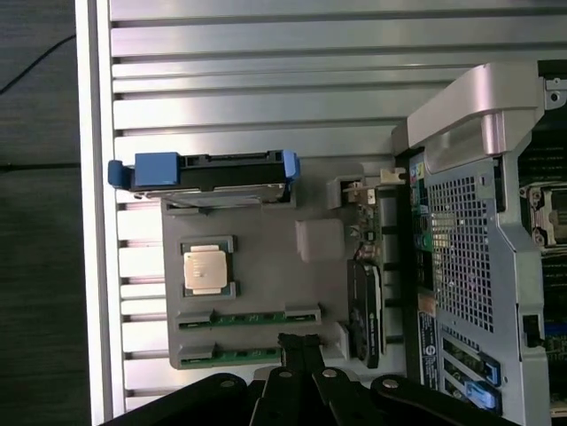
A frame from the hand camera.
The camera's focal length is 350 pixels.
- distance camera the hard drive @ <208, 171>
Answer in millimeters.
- Around 221 millimeters.
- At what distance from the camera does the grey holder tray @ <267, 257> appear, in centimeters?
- The camera is 36.7 centimeters from the grey holder tray @ <267, 257>.
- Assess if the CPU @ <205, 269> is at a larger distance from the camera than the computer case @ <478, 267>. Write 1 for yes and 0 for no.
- 1
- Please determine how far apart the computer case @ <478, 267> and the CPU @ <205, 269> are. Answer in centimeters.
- It's about 24.2 centimeters.
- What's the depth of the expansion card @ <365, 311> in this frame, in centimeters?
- Somewhere near 30.1 centimeters.
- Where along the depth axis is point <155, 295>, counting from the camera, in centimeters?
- Depth: 37.2 centimeters.
